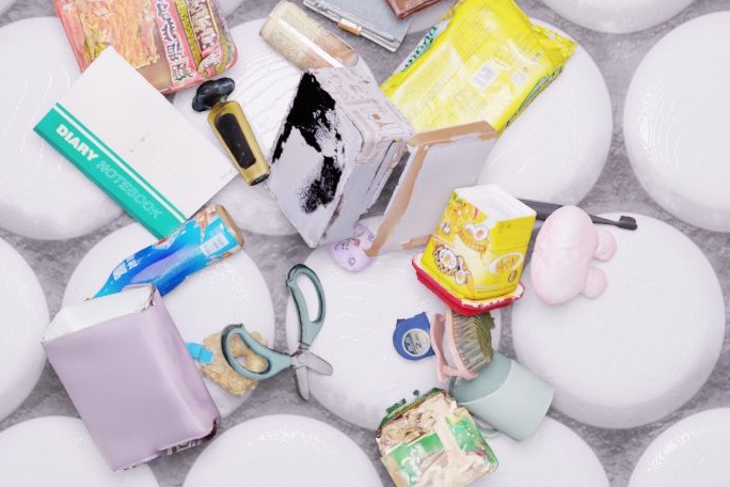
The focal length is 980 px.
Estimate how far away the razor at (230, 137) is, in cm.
116.6
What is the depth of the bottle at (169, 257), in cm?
120.2
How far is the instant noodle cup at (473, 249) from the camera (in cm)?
115.4
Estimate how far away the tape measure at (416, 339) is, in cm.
122.8
